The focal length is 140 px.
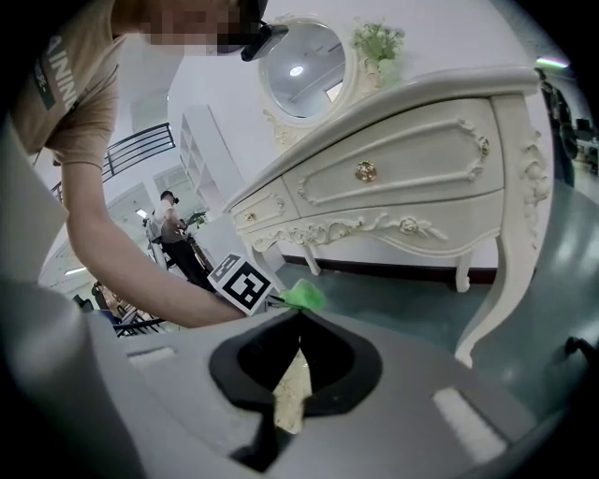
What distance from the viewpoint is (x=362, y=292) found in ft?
2.569

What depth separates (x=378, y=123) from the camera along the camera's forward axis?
143 mm

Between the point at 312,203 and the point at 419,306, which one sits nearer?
the point at 312,203

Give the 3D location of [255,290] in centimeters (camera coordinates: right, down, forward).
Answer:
(-6.5, 7.7, 19.1)

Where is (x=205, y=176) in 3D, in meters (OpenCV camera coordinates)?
(-1.080, -0.702, 1.358)

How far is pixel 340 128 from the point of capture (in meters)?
0.175

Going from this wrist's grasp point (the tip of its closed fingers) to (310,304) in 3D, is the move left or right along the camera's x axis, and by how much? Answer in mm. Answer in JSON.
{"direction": "right", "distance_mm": 30}

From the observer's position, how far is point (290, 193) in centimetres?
34.6

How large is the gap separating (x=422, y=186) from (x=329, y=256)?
93.1 centimetres

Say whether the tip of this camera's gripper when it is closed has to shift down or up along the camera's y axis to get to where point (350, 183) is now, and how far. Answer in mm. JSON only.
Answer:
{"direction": "up", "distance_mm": 147}

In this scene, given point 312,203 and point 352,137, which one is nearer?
point 352,137

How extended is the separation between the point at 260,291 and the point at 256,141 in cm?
106.0

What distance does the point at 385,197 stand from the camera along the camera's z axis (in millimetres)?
197

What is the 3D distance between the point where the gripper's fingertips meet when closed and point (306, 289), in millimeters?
217

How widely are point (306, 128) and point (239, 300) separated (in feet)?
2.464

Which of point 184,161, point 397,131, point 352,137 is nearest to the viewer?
point 397,131

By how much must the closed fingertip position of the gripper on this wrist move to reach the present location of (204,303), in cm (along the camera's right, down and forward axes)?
(-12.6, 4.0, 5.8)

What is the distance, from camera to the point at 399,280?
711 millimetres

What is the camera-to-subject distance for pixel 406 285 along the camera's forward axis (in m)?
0.655

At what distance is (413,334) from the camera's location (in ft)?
1.441

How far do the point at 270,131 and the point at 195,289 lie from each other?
94.8 centimetres

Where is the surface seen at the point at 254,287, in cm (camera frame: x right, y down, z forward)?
(-6.6, 7.3, 19.1)

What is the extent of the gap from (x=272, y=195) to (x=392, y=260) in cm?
73.6

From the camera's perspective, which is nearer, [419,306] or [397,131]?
[397,131]

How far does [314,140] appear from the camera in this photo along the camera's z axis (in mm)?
213

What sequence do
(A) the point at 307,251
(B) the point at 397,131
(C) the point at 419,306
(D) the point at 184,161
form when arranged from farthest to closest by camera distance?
(D) the point at 184,161 → (A) the point at 307,251 → (C) the point at 419,306 → (B) the point at 397,131

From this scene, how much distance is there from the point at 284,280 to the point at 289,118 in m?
1.242
